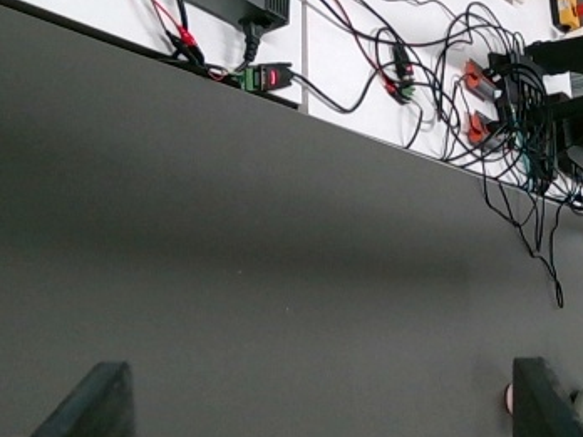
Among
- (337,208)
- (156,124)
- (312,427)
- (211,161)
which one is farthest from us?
(337,208)

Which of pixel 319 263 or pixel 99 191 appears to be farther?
pixel 319 263

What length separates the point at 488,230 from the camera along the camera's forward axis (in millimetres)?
1041

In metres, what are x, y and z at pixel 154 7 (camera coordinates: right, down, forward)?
(-0.148, -0.230, 0.708)

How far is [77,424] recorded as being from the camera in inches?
5.24

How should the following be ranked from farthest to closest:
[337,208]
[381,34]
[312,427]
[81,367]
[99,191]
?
[381,34]
[337,208]
[312,427]
[99,191]
[81,367]

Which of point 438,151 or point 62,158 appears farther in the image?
point 438,151

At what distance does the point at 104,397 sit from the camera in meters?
0.145

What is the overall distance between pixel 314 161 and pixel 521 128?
0.752 m

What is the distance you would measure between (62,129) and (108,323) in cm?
15.6

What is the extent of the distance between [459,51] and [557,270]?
478 mm

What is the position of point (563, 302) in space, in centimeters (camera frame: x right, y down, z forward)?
(53.5, 16.6, 124.3)

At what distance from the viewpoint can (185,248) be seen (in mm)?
602

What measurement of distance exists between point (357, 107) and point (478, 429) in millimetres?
497

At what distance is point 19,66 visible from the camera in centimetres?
50.3

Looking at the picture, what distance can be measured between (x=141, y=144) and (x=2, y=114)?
119mm

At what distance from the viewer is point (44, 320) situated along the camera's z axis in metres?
0.495

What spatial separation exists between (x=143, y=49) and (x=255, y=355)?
1.093 ft

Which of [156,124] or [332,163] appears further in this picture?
[332,163]

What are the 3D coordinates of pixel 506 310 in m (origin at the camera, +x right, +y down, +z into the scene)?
(0.352, 0.151, 1.044)

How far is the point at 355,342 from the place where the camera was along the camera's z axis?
0.766 meters

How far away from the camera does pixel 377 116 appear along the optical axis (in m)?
1.006

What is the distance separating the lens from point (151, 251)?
22.59 inches
